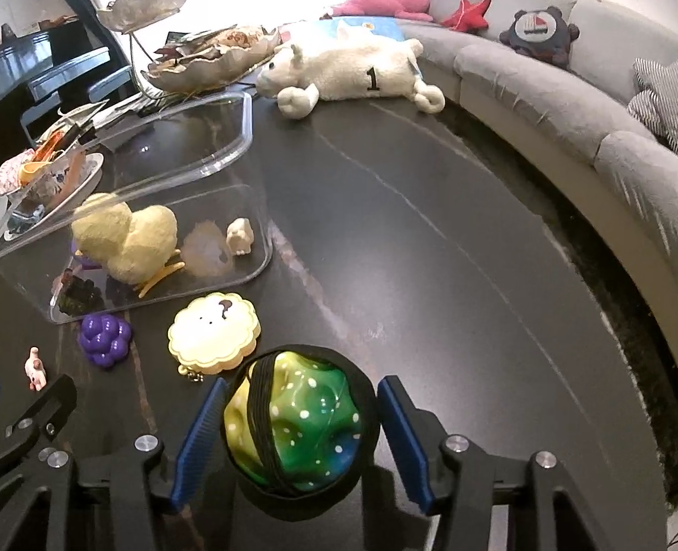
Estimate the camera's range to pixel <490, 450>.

about 13.4 centimeters

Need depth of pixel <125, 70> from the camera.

about 163.0 centimeters

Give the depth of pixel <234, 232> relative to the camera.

about 18.5 centimeters

